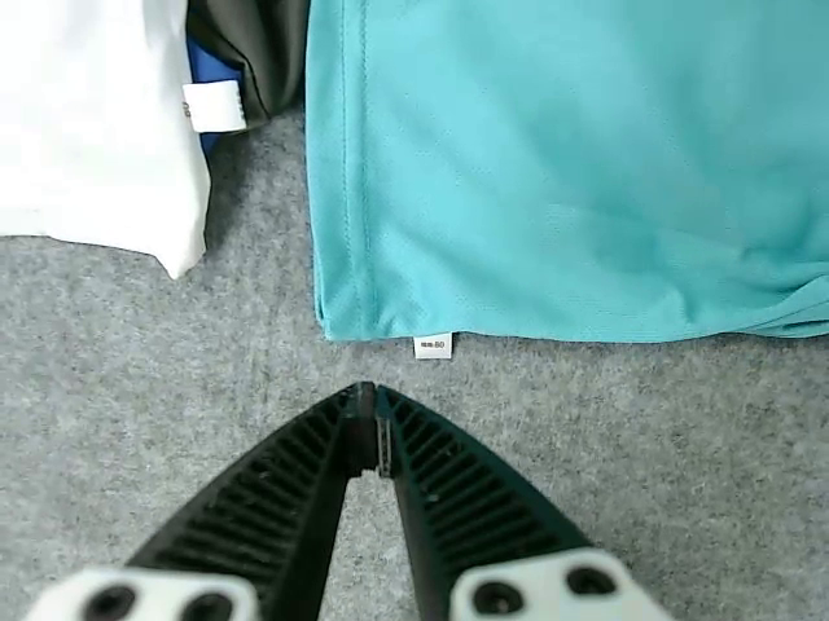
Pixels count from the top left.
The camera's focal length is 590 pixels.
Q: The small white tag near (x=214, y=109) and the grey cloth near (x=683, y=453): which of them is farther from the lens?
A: grey cloth
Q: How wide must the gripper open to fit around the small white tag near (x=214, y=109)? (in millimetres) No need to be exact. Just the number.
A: 16
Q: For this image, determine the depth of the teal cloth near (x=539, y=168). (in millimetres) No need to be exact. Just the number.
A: 205
